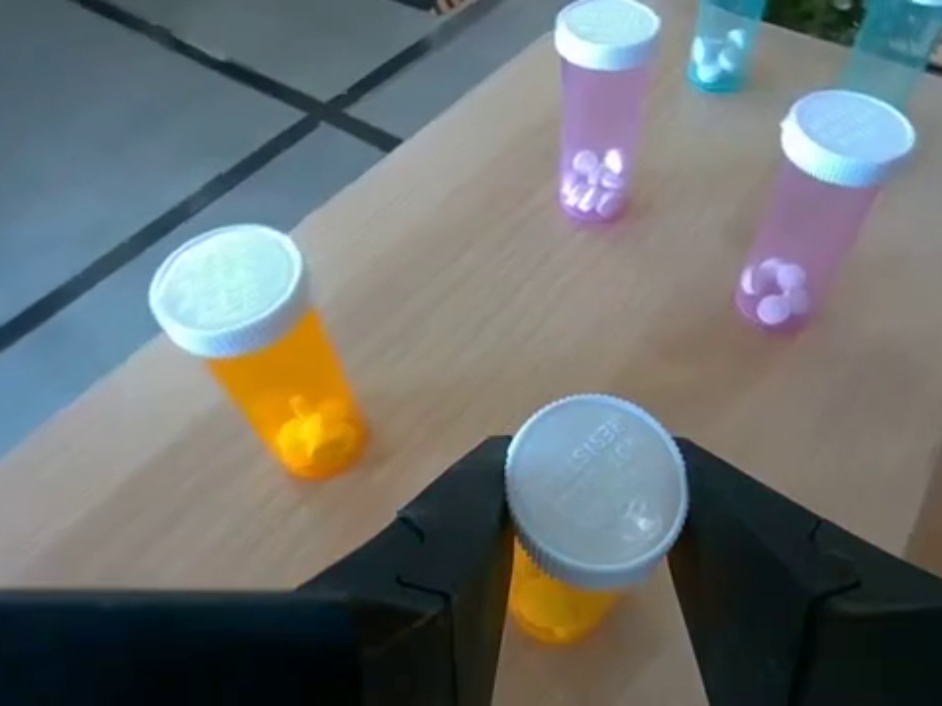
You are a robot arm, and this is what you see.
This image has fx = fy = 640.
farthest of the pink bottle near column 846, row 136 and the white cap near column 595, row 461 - the pink bottle
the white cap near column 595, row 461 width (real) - 1.0 inches
